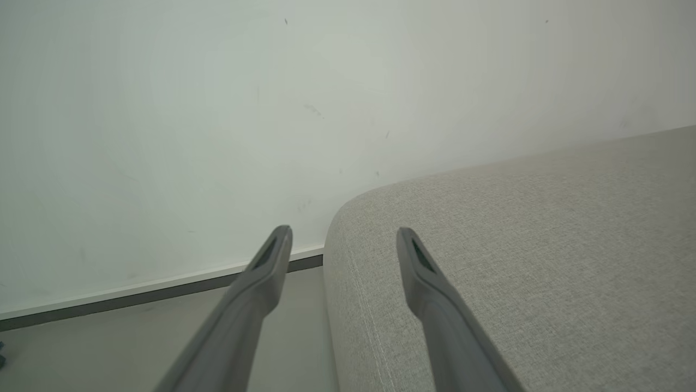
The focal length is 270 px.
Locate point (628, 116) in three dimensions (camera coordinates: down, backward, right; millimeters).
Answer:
(-224, -721, 776)

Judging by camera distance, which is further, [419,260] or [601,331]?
[601,331]

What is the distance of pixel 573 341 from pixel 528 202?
16.8 centimetres

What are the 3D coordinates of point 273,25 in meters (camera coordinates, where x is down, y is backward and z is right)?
(-0.307, -0.501, -0.136)

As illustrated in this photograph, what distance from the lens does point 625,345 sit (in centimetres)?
15.4

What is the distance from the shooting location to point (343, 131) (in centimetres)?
61.1

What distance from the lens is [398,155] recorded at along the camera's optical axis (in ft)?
2.178

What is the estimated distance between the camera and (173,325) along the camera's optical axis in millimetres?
637

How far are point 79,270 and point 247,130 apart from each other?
0.575 metres

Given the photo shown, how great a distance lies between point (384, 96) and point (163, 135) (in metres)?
0.464

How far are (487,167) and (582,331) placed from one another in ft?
0.934

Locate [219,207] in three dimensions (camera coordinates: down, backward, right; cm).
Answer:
(2.8, -63.7, -31.0)

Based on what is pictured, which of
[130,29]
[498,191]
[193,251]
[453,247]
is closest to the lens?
[453,247]

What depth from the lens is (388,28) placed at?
1.758 ft

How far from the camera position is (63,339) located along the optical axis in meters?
0.619

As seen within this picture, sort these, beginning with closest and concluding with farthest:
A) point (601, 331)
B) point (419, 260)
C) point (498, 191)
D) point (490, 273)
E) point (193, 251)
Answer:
point (419, 260) < point (601, 331) < point (490, 273) < point (498, 191) < point (193, 251)

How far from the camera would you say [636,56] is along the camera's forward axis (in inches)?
25.27

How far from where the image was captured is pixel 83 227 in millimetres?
592

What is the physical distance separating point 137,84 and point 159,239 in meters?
0.354

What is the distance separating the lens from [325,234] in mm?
729

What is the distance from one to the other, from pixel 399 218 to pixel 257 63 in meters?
0.410

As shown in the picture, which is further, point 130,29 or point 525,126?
point 525,126

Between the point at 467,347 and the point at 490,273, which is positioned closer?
the point at 467,347
